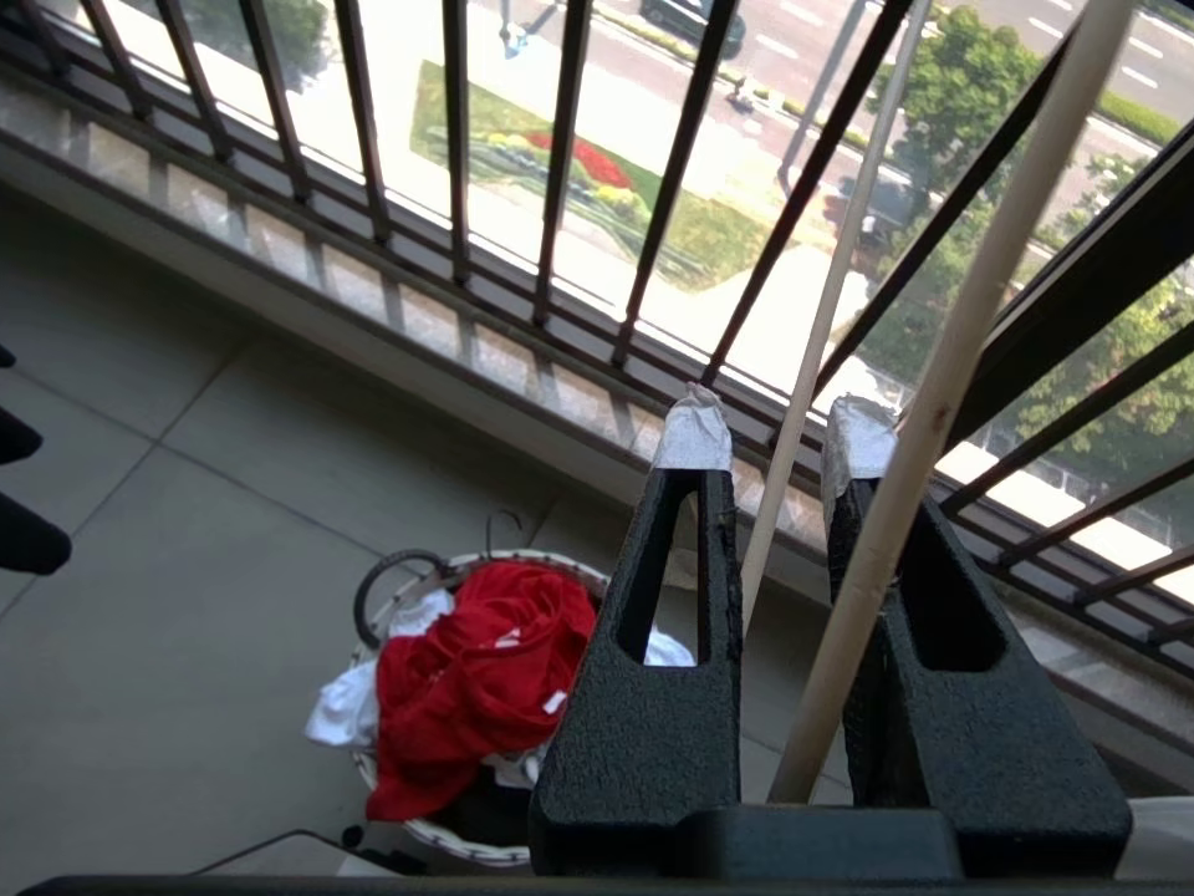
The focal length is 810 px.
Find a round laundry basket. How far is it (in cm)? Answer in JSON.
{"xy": [498, 856], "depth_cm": 85.9}
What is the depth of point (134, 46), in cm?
108.7
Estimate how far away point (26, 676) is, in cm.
111.7
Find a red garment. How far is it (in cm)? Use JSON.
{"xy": [464, 688], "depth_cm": 83.6}
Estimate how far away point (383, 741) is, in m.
0.860
